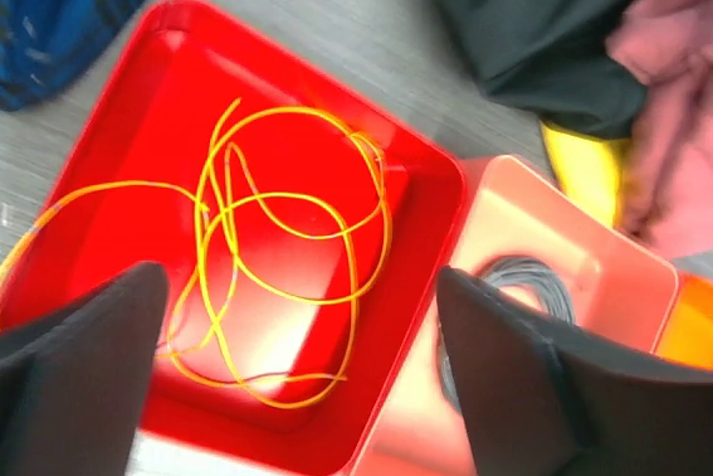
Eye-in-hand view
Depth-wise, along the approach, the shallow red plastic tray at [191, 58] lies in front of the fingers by 16 centimeters.
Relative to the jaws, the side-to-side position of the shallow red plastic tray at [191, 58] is 6 centimeters to the left.
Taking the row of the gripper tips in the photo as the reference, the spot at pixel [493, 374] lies below it.
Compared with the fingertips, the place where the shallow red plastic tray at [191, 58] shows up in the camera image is higher.
